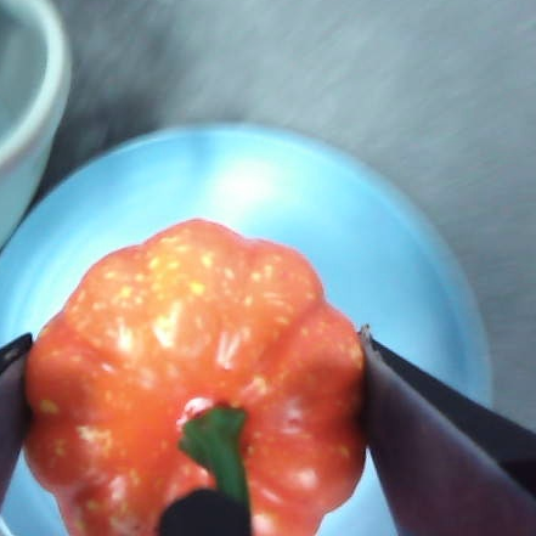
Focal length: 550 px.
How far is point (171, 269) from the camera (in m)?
0.110
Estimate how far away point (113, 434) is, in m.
0.102
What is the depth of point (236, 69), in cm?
27.8
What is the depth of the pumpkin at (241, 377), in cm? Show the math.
True span ≈ 6.8 cm
Edge pixels: (27, 377), (360, 377)
Apparent span = 360 − 27 = 333 px
Depth = focal length × true span ÷ apparent span = 550 × 6.8 ÷ 333 = 11.2 cm
